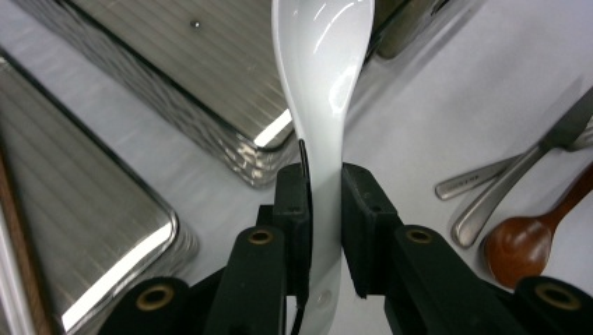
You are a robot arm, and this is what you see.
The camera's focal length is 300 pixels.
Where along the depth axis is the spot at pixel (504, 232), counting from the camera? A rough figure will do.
21 cm
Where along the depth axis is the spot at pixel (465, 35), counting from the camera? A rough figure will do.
29 cm
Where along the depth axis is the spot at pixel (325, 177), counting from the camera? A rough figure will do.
9 cm
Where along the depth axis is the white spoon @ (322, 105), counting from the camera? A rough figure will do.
9 cm
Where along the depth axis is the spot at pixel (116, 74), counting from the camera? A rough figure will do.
21 cm
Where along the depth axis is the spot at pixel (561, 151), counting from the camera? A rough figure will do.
26 cm
